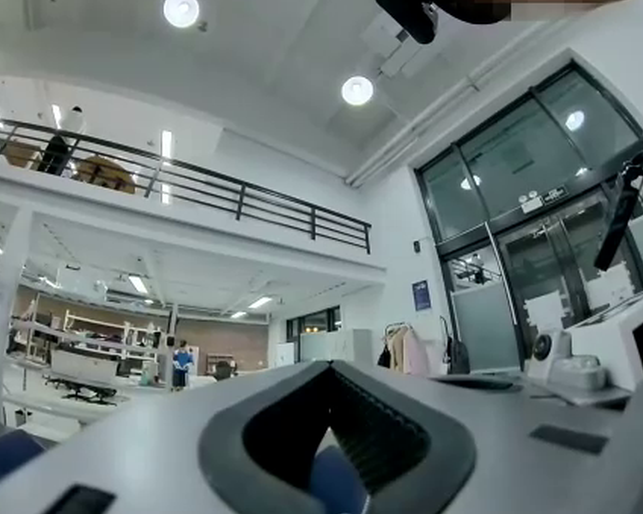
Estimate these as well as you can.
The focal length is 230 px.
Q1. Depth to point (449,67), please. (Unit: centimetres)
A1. The camera is 318.2 centimetres from point (449,67).

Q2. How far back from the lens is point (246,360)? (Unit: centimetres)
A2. The camera is 665.2 centimetres from point (246,360).

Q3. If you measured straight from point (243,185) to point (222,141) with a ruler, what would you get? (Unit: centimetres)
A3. About 111.0 centimetres.

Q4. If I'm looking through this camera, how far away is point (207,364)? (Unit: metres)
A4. I'd estimate 6.101 metres.

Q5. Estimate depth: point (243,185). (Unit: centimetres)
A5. Its depth is about 338.1 centimetres.

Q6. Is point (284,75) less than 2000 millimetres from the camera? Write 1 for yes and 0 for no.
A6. 0

